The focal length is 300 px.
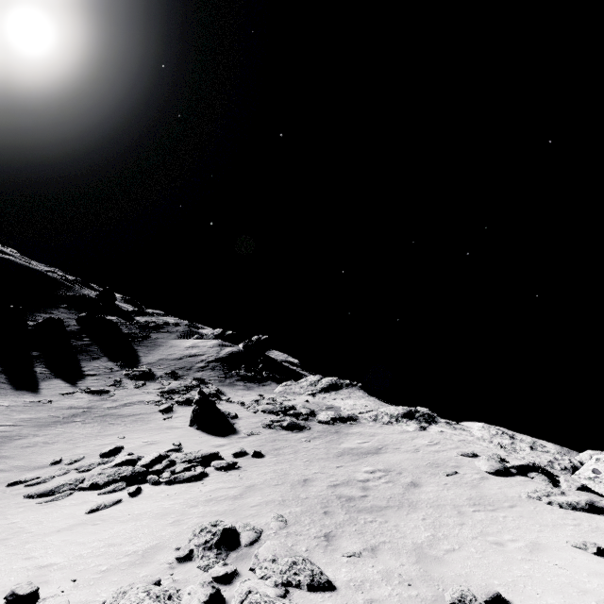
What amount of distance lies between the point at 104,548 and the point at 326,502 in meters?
6.21

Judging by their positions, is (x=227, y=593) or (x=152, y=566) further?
(x=152, y=566)

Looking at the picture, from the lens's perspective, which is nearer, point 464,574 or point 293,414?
point 464,574

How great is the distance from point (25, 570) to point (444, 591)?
9.05m

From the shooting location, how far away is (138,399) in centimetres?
2592

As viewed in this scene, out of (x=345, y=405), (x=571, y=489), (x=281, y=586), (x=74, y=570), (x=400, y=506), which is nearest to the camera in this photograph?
(x=281, y=586)

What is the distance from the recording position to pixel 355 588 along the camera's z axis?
5.95 meters

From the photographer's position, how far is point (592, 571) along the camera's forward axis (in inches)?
270

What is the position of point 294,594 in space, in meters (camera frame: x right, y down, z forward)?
(-0.13, 5.45, 5.63)

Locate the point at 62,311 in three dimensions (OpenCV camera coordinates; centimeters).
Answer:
(-3647, 151, 4603)

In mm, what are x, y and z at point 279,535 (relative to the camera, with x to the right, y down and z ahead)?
(-570, 6003, 7762)

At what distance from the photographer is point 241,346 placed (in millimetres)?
43094

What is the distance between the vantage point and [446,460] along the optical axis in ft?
48.9

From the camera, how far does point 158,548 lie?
739 centimetres

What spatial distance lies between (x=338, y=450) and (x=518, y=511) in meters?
8.22

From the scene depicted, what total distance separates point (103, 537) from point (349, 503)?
713 cm

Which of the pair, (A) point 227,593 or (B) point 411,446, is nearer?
(A) point 227,593

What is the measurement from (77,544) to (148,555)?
2233mm

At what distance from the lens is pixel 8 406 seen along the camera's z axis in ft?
71.1

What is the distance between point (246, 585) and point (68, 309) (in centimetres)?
5593

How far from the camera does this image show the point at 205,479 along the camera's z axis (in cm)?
1205

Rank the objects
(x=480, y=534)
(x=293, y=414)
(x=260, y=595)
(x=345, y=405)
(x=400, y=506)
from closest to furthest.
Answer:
(x=260, y=595) < (x=480, y=534) < (x=400, y=506) < (x=293, y=414) < (x=345, y=405)

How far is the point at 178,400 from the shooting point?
25.5 m
